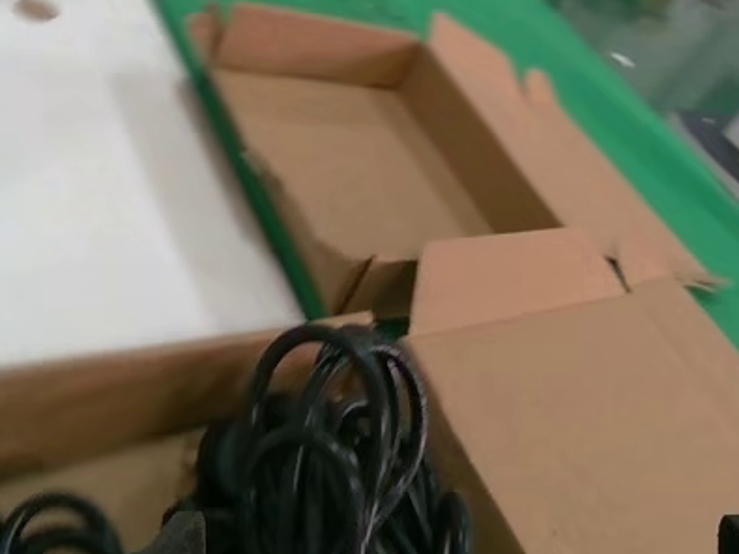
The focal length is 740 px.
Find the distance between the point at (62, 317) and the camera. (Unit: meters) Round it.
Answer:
0.36 m or so.
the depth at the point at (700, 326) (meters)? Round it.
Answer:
That's 0.47 m.
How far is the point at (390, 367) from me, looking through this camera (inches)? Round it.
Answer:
11 in.
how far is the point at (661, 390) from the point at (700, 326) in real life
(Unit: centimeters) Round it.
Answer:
Looks like 8 cm.
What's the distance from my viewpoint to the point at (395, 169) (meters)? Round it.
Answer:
The camera is 0.55 m from the point at (395, 169).
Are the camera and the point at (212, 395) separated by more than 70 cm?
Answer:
no
